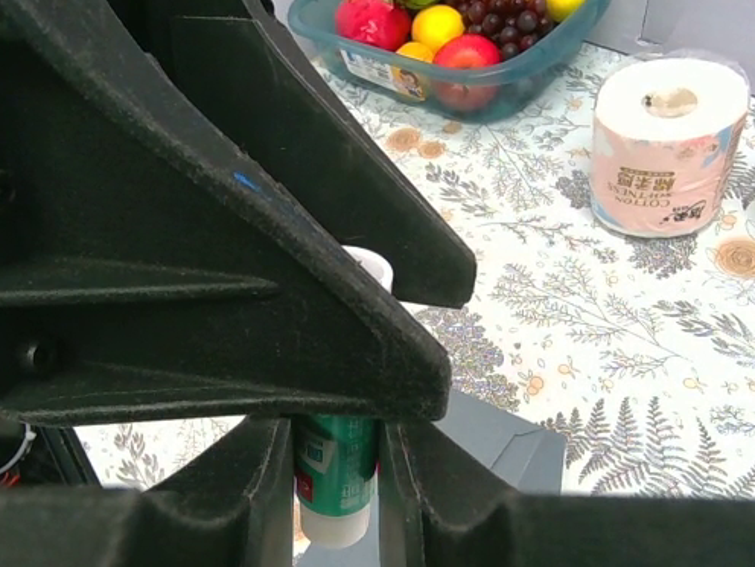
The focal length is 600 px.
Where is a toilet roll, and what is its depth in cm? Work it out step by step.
Location: (670, 115)
Opposite edges: (659, 236), (677, 57)
Apparent size = √((677 − 659)² + (236 − 57)²) = 180 px
Real size ≈ 14.4 cm
Distance from the camera = focal length × real size ÷ apparent size = 600 × 14.4 ÷ 180 = 48.0 cm
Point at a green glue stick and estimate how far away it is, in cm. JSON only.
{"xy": [335, 447], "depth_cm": 11.1}
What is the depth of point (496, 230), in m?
0.57
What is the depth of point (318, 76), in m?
0.14
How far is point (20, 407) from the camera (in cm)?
10.2
